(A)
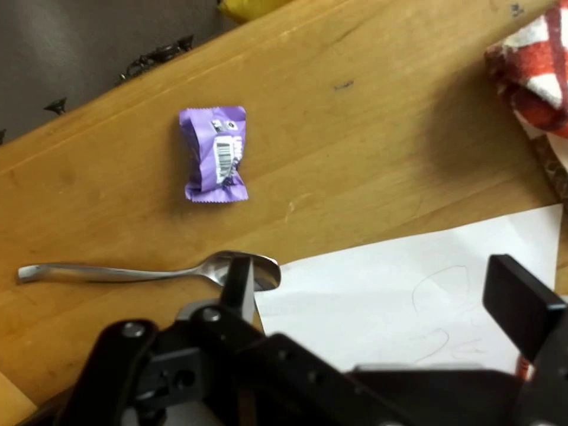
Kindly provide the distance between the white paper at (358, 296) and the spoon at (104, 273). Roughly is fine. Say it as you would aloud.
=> Twenty-two centimetres
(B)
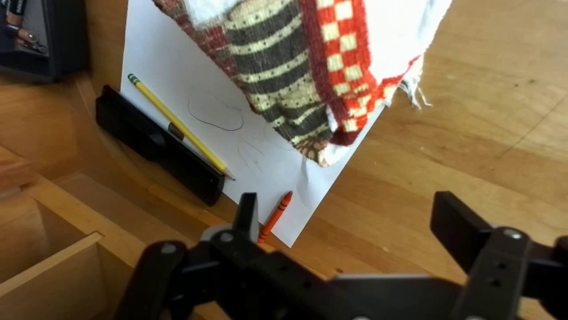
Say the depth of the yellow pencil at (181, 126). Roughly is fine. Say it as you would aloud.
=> Thirty-eight centimetres
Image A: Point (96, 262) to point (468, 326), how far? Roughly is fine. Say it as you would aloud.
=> Thirty-five centimetres
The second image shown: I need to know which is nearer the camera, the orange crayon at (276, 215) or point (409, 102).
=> Point (409, 102)
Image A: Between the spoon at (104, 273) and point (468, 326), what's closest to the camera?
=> The spoon at (104, 273)
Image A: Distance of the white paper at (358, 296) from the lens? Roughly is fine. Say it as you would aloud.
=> Forty centimetres
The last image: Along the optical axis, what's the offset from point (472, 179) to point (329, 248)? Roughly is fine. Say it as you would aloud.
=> Ten centimetres
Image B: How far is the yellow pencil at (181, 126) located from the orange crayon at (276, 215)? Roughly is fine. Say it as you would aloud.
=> Fifteen centimetres
